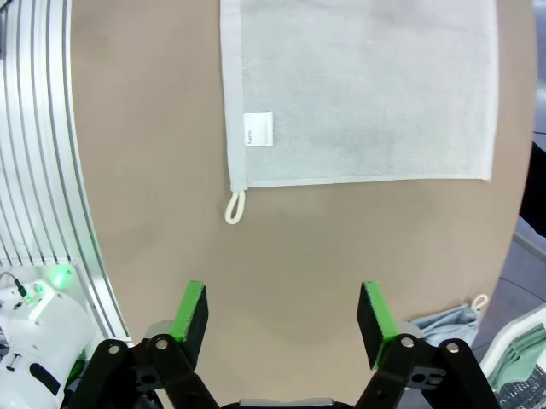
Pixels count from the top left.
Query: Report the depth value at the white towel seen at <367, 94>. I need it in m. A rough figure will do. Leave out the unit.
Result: 0.29
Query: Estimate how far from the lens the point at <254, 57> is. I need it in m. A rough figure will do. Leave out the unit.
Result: 0.26
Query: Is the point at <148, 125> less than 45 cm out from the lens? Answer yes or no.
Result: yes
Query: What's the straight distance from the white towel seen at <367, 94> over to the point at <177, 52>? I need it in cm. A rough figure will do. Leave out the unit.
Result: 19
